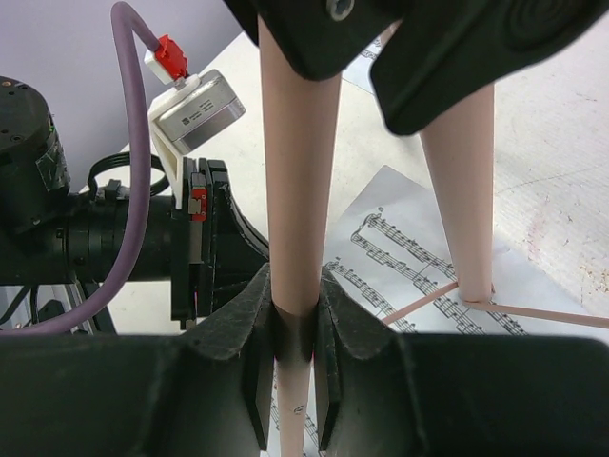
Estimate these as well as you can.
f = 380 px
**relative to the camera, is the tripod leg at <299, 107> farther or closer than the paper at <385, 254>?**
Closer

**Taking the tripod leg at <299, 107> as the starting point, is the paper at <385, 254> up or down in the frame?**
Down

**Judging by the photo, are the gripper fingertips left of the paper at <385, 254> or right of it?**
Left

